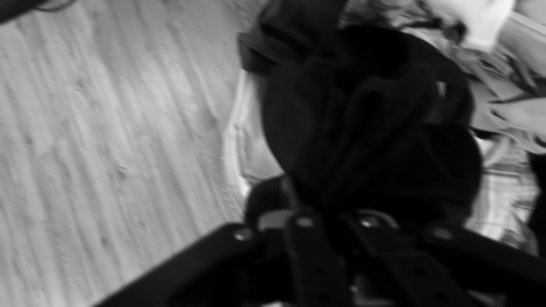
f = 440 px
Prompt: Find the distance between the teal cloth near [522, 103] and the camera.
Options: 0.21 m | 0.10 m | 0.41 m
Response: 0.41 m

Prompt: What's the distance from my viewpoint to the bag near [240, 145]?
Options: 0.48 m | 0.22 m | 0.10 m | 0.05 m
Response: 0.48 m

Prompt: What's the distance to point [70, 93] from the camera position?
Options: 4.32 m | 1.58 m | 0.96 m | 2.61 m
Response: 1.58 m

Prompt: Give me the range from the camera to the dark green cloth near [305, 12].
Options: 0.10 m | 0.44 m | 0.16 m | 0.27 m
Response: 0.44 m

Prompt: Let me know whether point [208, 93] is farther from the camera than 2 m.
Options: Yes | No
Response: No

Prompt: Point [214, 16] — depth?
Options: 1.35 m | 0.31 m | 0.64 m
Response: 1.35 m

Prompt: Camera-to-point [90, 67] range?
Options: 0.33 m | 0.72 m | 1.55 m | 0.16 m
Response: 1.55 m

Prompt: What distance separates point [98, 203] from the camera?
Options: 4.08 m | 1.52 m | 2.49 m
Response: 1.52 m

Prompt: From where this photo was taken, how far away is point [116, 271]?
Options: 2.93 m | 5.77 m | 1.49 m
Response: 1.49 m

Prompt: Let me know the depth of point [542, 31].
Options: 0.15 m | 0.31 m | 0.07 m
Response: 0.31 m

